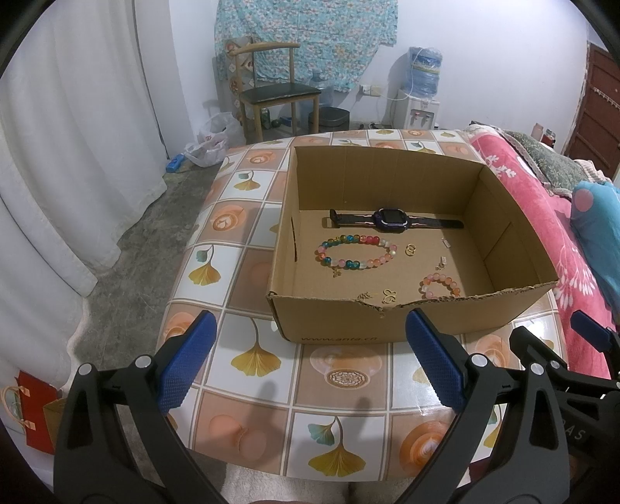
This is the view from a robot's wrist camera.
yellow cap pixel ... Not found
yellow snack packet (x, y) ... Not found
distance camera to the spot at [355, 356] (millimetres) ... 230
